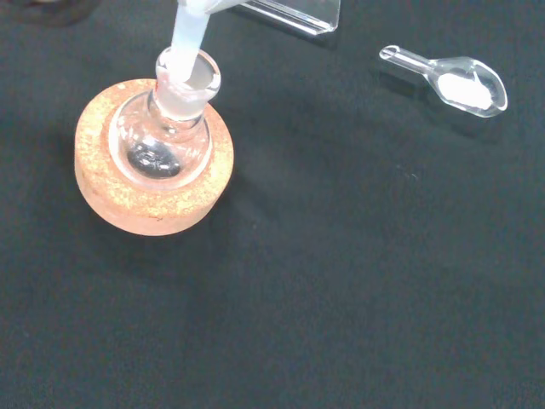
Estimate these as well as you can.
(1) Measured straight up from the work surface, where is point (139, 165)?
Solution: 3.0 centimetres
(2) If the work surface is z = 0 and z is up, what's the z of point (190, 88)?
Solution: 8.3 centimetres
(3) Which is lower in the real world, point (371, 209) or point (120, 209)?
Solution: point (371, 209)
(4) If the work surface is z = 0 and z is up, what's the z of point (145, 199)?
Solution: 2.7 centimetres
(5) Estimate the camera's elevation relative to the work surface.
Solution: 26.6 centimetres
